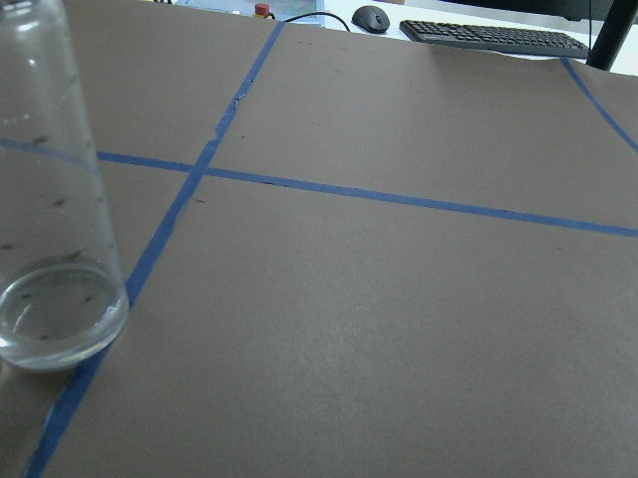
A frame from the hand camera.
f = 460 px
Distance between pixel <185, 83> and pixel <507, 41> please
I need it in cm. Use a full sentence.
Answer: The distance of pixel <185, 83> from pixel <507, 41> is about 84.8 centimeters.
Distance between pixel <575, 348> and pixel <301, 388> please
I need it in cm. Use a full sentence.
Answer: The distance of pixel <575, 348> from pixel <301, 388> is about 15.5 centimeters.
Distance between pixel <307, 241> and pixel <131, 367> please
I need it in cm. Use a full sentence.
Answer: The distance of pixel <307, 241> from pixel <131, 367> is about 12.8 centimeters.
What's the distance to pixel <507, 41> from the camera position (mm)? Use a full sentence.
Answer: The distance between the lens and pixel <507, 41> is 1031 millimeters.
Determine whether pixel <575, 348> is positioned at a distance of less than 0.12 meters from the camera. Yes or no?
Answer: no
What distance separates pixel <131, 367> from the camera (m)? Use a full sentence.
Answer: The camera is separated from pixel <131, 367> by 0.210 meters.
